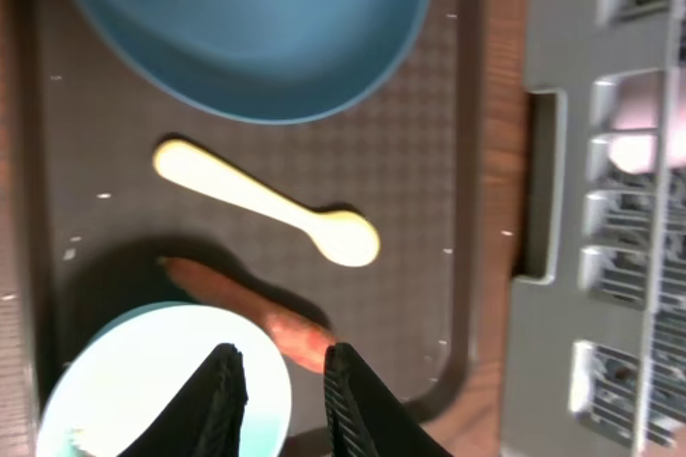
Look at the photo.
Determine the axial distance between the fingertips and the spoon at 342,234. approx. 18.7cm
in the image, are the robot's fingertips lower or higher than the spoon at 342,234 lower
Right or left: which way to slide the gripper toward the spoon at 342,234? right
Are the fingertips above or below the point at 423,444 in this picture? above
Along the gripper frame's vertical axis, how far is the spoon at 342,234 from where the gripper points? 7.5cm down
